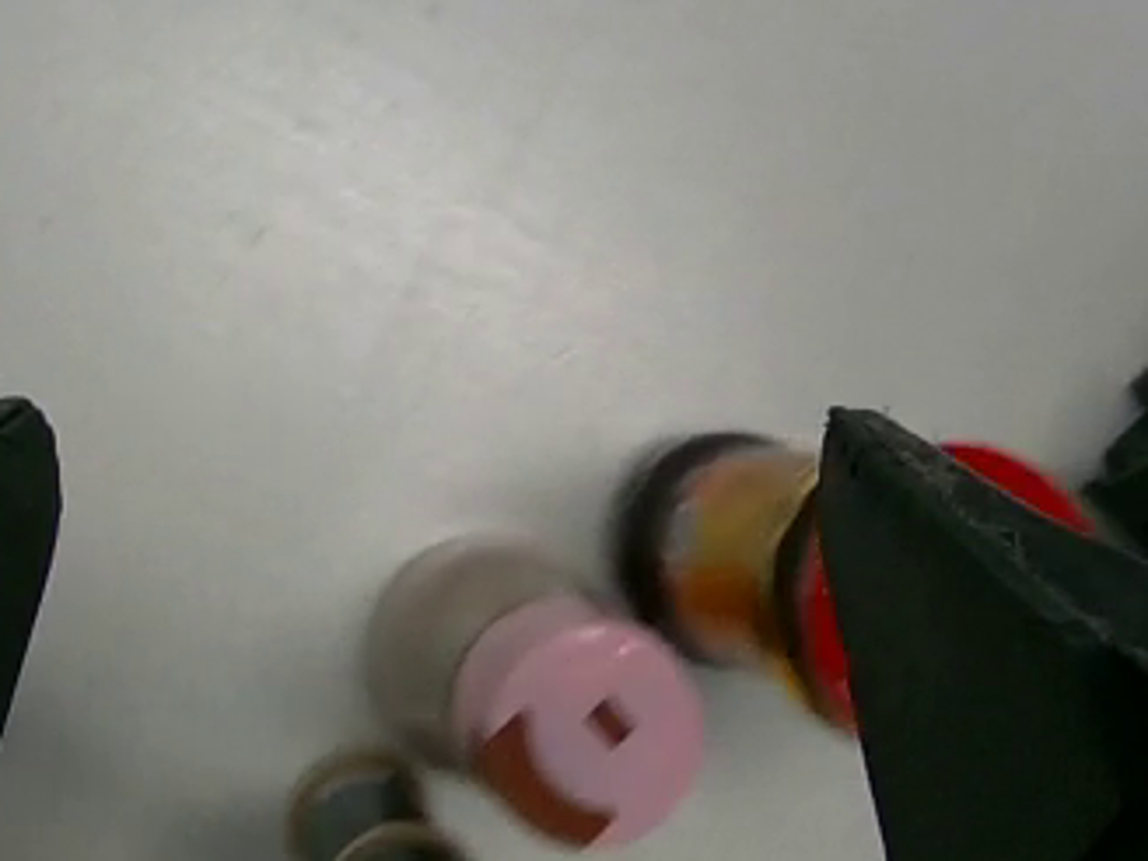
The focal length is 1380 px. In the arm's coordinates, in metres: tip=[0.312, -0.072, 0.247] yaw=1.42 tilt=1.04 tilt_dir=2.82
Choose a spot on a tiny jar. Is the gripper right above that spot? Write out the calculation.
Tiny jar: pixel (512, 684)
Where the gripper would land: (232, 452)
Gap right in the image ≈ 0.048 m
Gap up in the image ≈ -0.048 m
Image right, in the arm's axes = (cos(yaw), sin(yaw)) = (cos(1.42), sin(1.42)) = (0.150, 0.989)
Image up, in the arm's axes = (-sin(yaw), cos(yaw)) = (-0.989, 0.150)
Move = gap right * image right + gap up * image up = 0.048 * (0.150, 0.989) + (-0.048) * (-0.989, 0.150) = (0.055, 0.040) m
Target = tip + move = (0.312, -0.072) + (0.055, 0.040) = (0.367, -0.032) m
Length of the move = sqrt(0.055^2 + 0.040^2) = 0.068 m
Lined up (within 0.02 m)? 0.068 >= 0.02, so no
